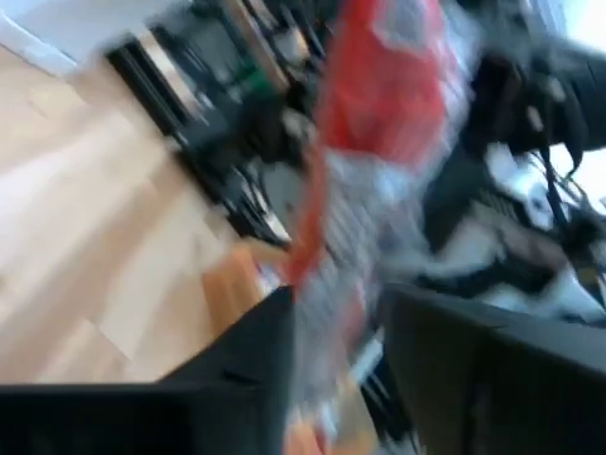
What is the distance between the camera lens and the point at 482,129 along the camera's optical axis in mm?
269

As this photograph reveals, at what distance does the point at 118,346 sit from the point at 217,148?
12.31 inches

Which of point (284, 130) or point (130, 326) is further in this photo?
point (284, 130)

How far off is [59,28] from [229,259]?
26.2 centimetres

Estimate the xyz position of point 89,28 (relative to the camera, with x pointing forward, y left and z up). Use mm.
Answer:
(360, 190, 177)

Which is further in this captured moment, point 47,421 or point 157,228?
point 157,228

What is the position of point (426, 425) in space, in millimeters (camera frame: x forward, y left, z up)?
(83, -25, -40)

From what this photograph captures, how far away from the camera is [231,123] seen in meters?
0.55

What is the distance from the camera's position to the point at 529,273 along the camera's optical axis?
241mm

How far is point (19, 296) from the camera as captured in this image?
0.25 meters

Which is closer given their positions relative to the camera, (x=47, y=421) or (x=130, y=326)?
(x=47, y=421)

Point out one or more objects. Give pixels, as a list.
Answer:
- red bag (378, 87)

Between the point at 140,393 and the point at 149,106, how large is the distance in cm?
54.9

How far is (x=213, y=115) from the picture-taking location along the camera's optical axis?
1.873ft

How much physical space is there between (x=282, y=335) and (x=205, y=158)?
494 millimetres

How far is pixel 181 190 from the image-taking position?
0.51m

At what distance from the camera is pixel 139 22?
0.38 metres

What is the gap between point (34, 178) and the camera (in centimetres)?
30.9
